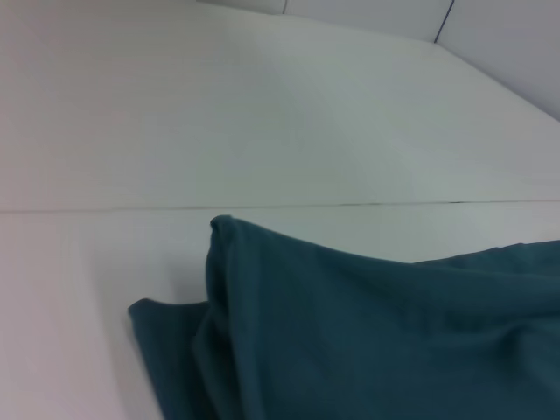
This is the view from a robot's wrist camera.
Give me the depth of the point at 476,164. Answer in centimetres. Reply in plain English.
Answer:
Close to 66.3 cm.
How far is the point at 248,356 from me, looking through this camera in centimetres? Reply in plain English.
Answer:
Roughly 29.4 cm.
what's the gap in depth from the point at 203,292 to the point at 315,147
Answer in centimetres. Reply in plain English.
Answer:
Depth difference is 23.1 cm.
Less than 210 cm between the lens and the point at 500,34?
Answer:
yes
